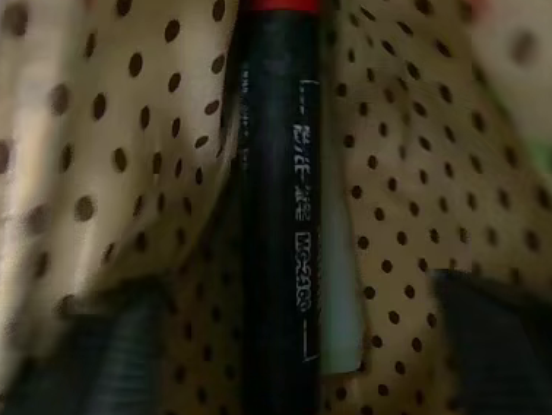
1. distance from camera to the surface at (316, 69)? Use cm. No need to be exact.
Roughly 13 centimetres.
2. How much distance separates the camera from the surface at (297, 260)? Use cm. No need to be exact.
About 12 centimetres.
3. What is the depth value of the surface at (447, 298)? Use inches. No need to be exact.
It's 4 inches away.
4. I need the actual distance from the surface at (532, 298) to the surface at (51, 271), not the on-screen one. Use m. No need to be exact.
Looks like 0.06 metres.
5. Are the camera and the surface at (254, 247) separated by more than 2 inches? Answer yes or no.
yes
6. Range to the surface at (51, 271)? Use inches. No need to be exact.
The camera is 3 inches from the surface at (51, 271).
